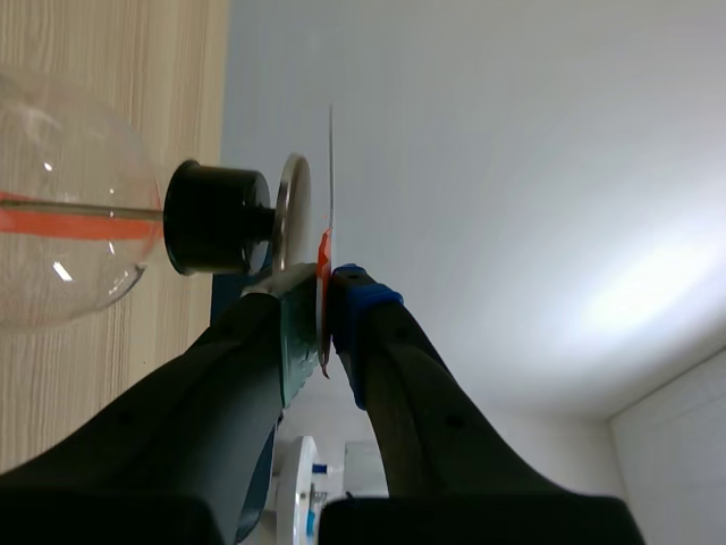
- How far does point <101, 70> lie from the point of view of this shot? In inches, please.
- Roughly 11.1 in
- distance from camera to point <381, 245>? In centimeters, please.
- Roughly 148.5 cm
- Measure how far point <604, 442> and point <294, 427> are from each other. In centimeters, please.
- Roughly 190.8 cm
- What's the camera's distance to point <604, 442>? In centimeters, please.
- Roughly 269.0 cm
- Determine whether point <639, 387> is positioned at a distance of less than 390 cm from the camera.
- Yes
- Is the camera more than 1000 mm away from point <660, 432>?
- Yes
